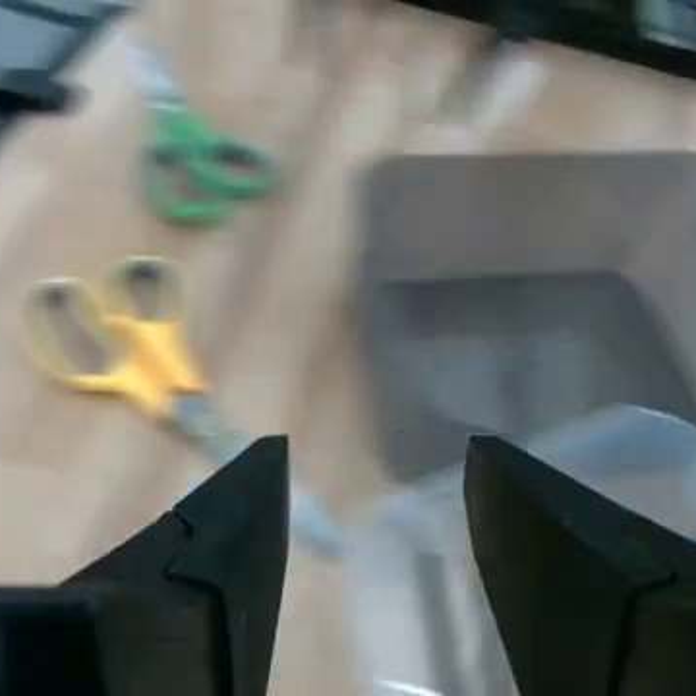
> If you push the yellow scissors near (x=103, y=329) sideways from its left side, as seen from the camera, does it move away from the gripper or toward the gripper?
toward the gripper
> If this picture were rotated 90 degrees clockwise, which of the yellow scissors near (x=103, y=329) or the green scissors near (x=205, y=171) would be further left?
the yellow scissors
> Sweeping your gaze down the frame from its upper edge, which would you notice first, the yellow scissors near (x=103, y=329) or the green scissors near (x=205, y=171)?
the green scissors
